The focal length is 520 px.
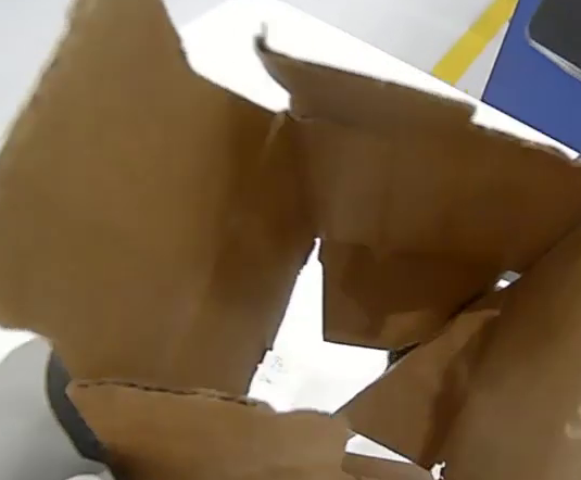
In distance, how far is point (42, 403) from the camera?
0.096 metres

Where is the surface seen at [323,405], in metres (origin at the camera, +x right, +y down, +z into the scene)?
(0.021, 0.118, 0.368)

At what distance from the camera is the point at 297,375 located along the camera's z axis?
0.384 m

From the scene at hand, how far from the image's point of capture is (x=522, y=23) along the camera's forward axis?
4.208 ft

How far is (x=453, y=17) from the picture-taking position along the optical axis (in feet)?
6.731

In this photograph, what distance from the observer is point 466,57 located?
1899 millimetres

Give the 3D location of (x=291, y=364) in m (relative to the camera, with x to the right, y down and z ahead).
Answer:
(0.000, 0.092, 0.389)

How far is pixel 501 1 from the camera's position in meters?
2.177

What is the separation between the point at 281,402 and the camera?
0.370m

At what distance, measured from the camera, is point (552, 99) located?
4.308ft

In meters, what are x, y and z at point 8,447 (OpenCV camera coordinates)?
(-0.046, 0.034, 0.091)

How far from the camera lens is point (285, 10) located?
0.677m
